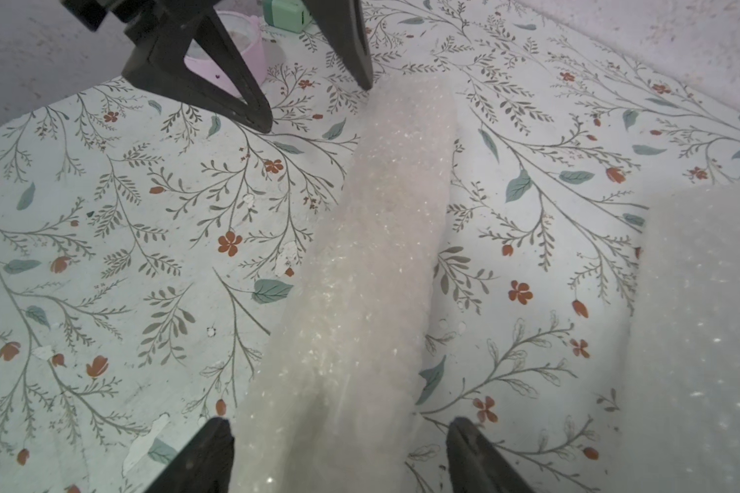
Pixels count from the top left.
The correct sideways move for the gripper to avoid the green cube at (x=285, y=11) is to the right.
Sliding the green cube at (x=285, y=11) over to the bubble wrap at (x=325, y=412) would move it in the image in this vertical direction: down.
